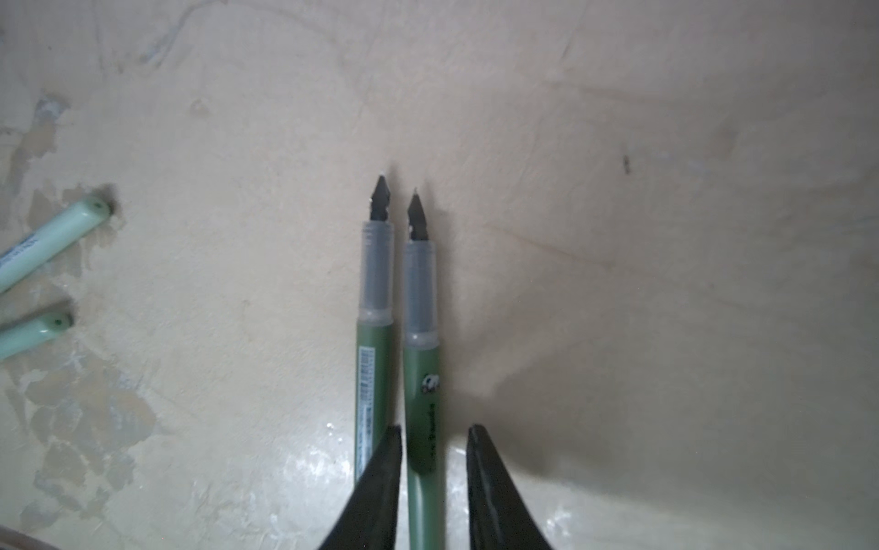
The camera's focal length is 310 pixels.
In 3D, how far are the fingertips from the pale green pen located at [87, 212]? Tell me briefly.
About 16.4 cm from the pale green pen located at [87, 212].
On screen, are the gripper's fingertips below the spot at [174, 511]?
No.
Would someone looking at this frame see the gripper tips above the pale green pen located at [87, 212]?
No.
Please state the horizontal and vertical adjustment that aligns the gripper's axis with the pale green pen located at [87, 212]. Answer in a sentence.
The sideways and vertical offset from the gripper's axis to the pale green pen located at [87, 212] is 14.2 cm left and 5.0 cm up.
